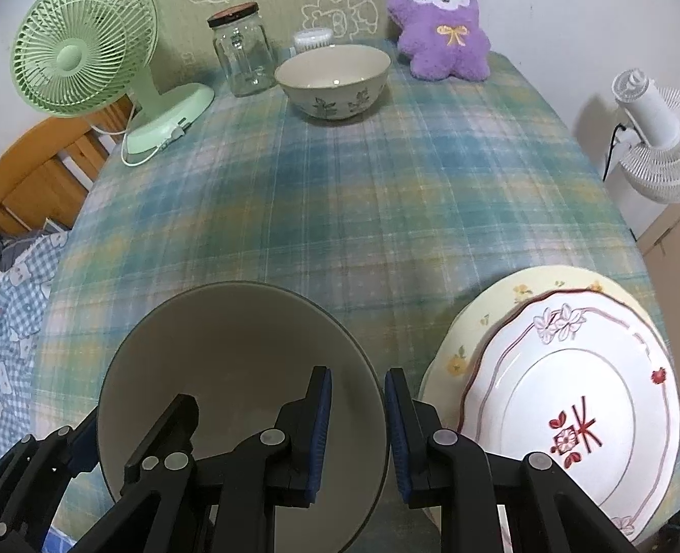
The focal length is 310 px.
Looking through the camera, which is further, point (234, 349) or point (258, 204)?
point (258, 204)

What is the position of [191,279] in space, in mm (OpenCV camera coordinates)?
(-133, 1, 260)

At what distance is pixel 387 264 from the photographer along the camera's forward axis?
0.787 ft

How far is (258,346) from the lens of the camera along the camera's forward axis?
0.139 metres

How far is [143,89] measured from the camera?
35.1cm

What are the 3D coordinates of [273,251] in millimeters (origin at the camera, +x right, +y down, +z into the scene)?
(-56, -21, 260)

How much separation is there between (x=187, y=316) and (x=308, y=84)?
12.31 inches

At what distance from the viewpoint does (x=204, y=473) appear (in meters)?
0.063

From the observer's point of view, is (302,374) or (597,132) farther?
(597,132)

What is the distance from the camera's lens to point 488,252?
0.765ft

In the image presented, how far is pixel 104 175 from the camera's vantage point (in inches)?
15.18

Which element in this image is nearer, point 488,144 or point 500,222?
point 500,222

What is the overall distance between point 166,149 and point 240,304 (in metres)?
0.374

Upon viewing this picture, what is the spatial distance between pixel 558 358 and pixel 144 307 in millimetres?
340

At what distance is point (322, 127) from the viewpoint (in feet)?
1.095

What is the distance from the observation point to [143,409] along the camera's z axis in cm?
12.0

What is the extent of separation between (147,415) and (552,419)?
0.228 metres
